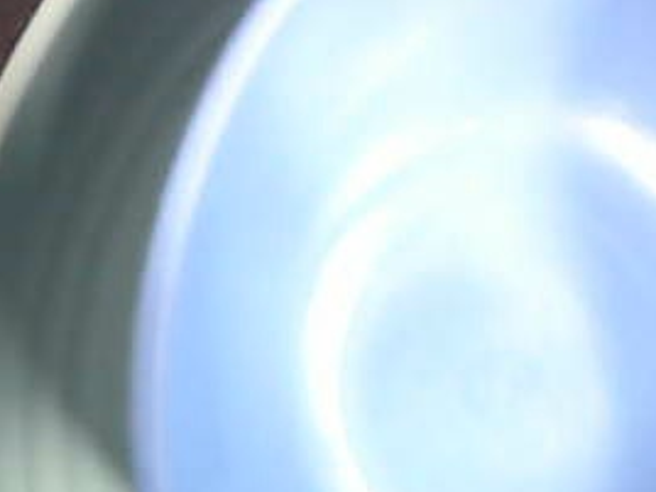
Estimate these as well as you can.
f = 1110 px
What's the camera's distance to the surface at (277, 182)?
149 mm

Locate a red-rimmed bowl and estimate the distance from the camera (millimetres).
red-rimmed bowl not found

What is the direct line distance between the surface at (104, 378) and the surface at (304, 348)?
29 mm

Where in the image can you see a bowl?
(544, 326)

